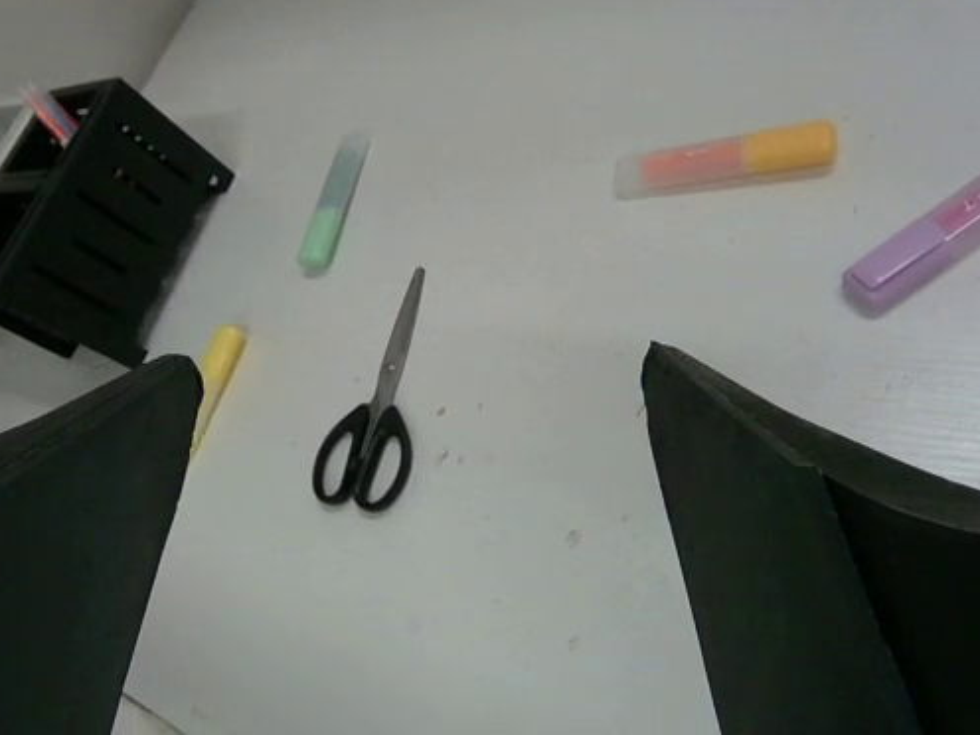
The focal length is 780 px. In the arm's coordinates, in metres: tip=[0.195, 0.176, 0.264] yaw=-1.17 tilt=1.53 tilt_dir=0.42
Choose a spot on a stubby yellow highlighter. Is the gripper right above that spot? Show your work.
Stubby yellow highlighter: at (809, 143)
Going straight down, the gripper lands at: (731, 623)
Gap right in the picture ≈ 0.093 m
Gap up in the picture ≈ 0.212 m
Picture right, in the arm's axes = (cos(yaw), sin(yaw)) = (cos(-1.17), sin(-1.17)) = (0.390, -0.921)
Picture up, in the arm's axes = (-sin(yaw), cos(yaw)) = (0.921, 0.390)
Move = gap right × picture right + gap up × picture up = 0.093 × (0.390, -0.921) + 0.212 × (0.921, 0.390) = (0.232, -0.003) m
Target = tip + move = (0.195, 0.176) + (0.232, -0.003) = (0.427, 0.173) m
Distance to move = √(0.232² + (-0.003)²) = 0.232 m
Lined up (within 0.02 m)? 0.232 ≥ 0.02, so no
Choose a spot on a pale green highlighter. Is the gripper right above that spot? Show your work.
Pale green highlighter: at (321, 236)
Going straight down, the gripper lands at: (731, 623)
Gap right in the picture ≈ -0.219 m
Gap up in the picture ≈ 0.277 m
Picture right, in the arm's axes = (cos(yaw), sin(yaw)) = (cos(-1.17), sin(-1.17)) = (0.390, -0.921)
Picture up, in the arm's axes = (-sin(yaw), cos(yaw)) = (0.921, 0.390)
Move = gap right × picture right + gap up × picture up = -0.219 × (0.390, -0.921) + 0.277 × (0.921, 0.390) = (0.170, 0.310) m
Target = tip + move = (0.195, 0.176) + (0.170, 0.310) = (0.365, 0.486) m
Distance to move = √(0.170² + 0.310²) = 0.354 m
Lined up (within 0.02 m)? 0.354 ≥ 0.02, so no
